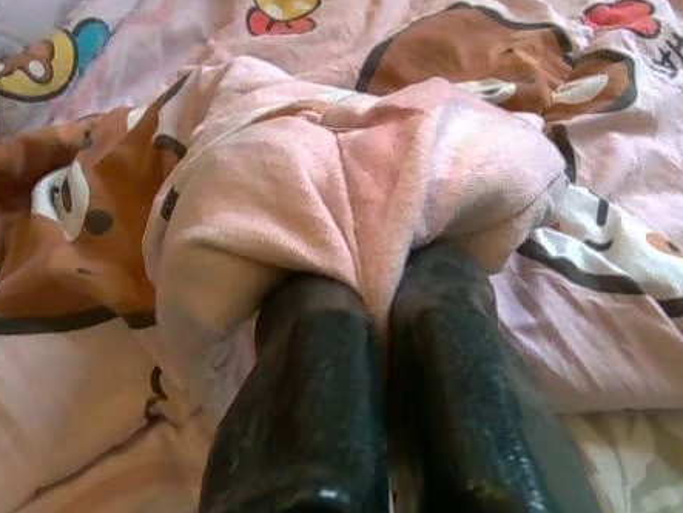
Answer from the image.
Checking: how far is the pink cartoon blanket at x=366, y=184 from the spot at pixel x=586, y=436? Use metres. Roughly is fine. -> 0.30
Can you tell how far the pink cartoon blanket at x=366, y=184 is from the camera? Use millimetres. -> 87
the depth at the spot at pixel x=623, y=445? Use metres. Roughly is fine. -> 0.33
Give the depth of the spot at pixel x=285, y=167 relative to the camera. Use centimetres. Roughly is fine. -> 9
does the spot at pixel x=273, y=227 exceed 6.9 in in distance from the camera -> No.
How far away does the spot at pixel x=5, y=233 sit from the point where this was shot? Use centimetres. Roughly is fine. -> 33
